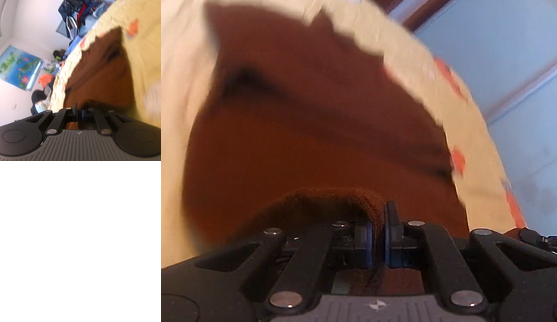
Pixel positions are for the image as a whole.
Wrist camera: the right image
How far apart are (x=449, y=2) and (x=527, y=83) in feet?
2.383

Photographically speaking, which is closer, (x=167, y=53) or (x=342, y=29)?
(x=167, y=53)

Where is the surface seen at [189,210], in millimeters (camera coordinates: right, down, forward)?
(-115, 35, 186)

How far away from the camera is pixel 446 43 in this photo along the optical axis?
4.765 feet

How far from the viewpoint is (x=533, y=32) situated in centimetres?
107.6

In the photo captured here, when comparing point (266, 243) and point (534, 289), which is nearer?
point (534, 289)

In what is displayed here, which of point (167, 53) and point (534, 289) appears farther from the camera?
point (167, 53)

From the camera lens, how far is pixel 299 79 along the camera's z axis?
13.62 inches

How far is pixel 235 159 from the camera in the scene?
23.5cm

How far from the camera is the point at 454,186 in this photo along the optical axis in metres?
0.491

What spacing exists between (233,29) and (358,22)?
362 millimetres

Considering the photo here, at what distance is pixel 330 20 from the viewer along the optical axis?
0.467 m

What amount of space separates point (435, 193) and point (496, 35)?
1126mm

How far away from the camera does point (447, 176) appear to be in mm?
493

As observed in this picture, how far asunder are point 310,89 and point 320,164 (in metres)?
0.102

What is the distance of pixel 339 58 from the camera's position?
444mm

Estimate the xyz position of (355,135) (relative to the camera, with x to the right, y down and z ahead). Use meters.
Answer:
(-0.005, -0.031, 0.373)
